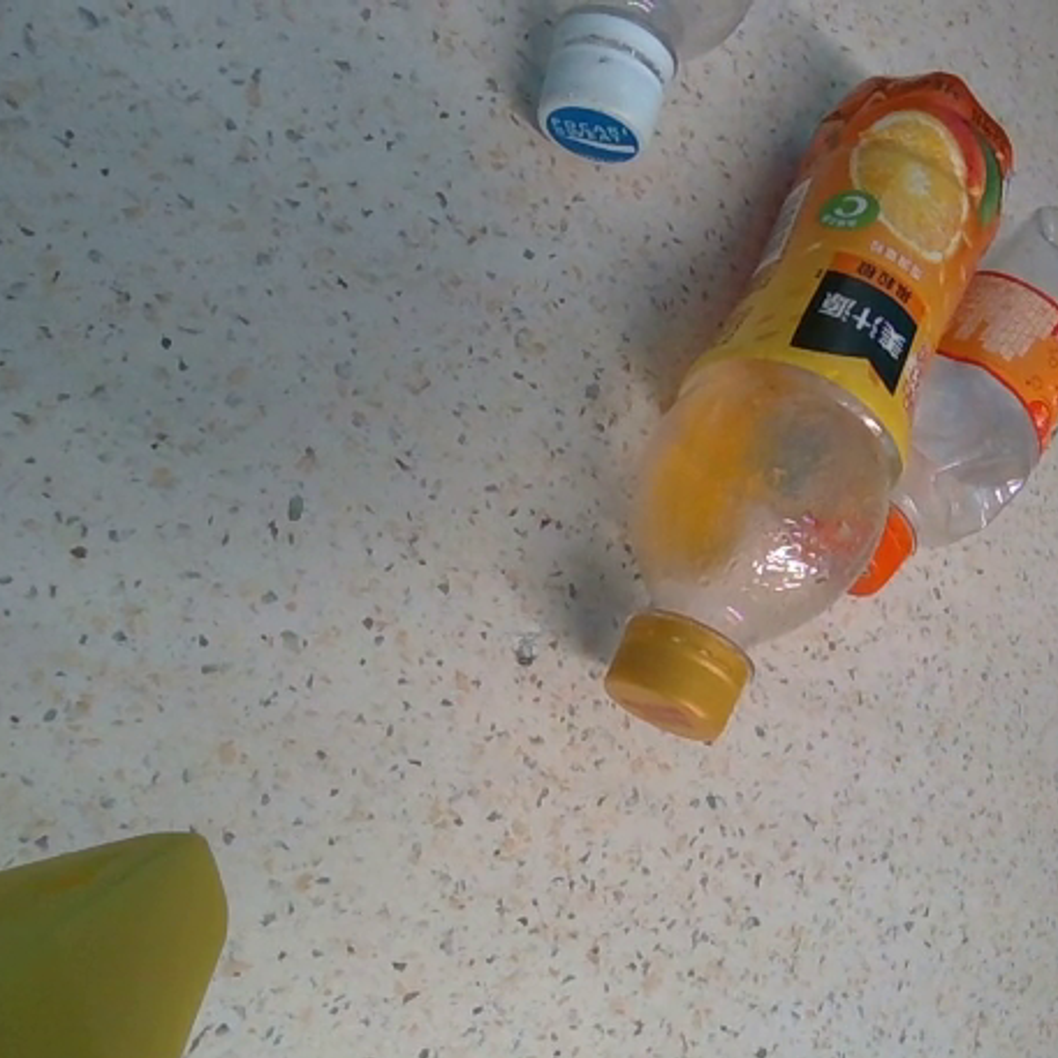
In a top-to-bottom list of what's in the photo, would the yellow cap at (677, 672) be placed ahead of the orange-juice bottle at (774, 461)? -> no
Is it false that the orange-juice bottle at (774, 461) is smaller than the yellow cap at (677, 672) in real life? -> yes
